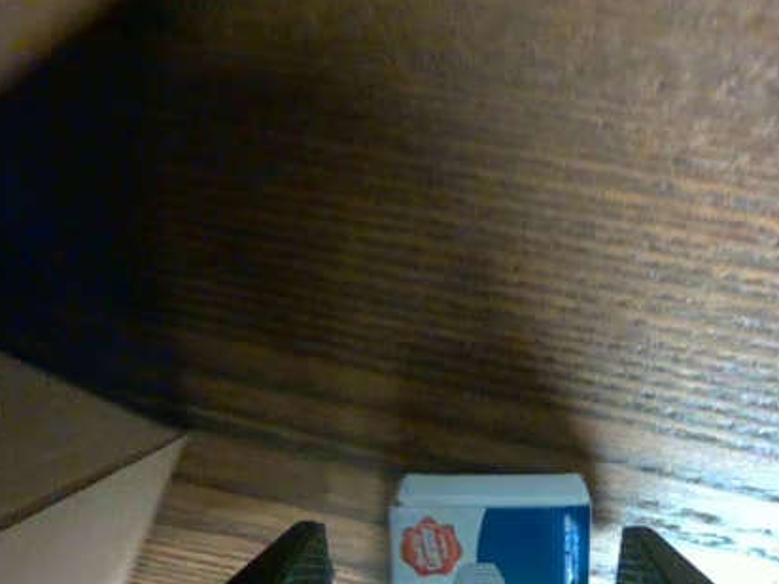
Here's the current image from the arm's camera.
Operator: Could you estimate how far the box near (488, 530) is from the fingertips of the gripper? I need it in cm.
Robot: 0.8
